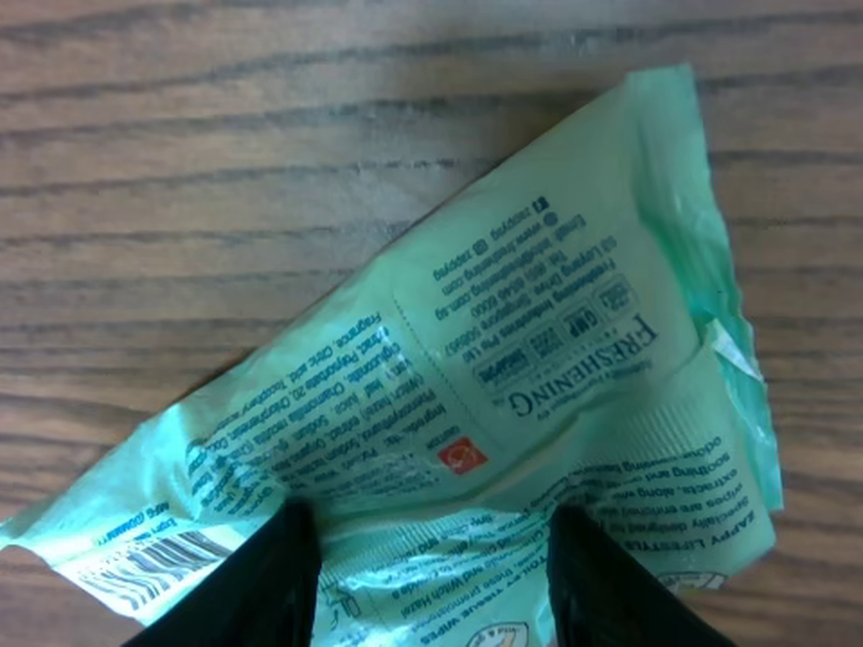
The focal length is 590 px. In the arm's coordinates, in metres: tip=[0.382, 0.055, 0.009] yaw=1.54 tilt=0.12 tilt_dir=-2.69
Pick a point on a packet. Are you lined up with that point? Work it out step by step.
Packet: at (513, 378)
Going straight down, the gripper lands at: (440, 507)
Error right in the image ~ 0.011 m
Error up in the image ~ 0.024 m
Image right, in the arm's axes = (cos(yaw), sin(yaw)) = (cos(1.54), sin(1.54)) = (0.031, 1.000)
Image up, in the arm's axes = (-sin(yaw), cos(yaw)) = (-1.000, 0.031)
Move = error right * image right + error up * image up = 0.011 * (0.031, 1.000) + 0.024 * (-1.000, 0.031) = (-0.024, 0.012) m
Target = tip + move = (0.382, 0.055) + (-0.024, 0.012) = (0.358, 0.067) m
Length of the move = sqrt((-0.024)**2 + 0.012**2) = 0.027 m
Lined up (within 0.02 m)? 0.027 >= 0.02, so no
